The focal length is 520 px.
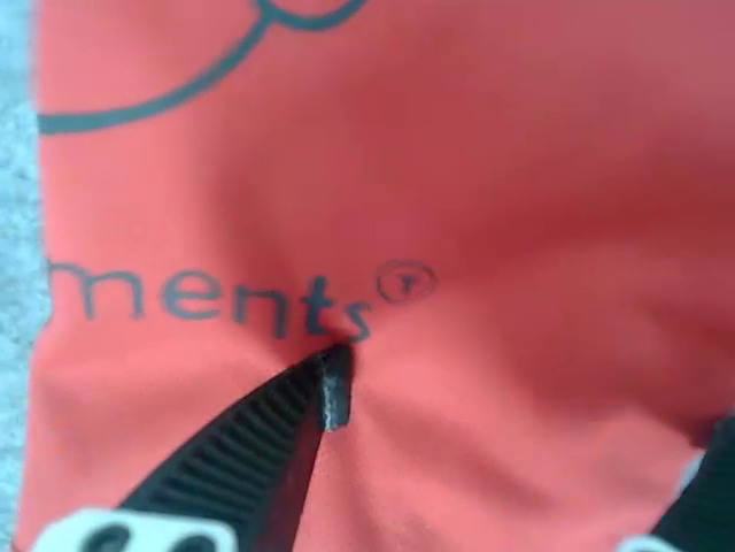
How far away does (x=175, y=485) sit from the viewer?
8.5 cm
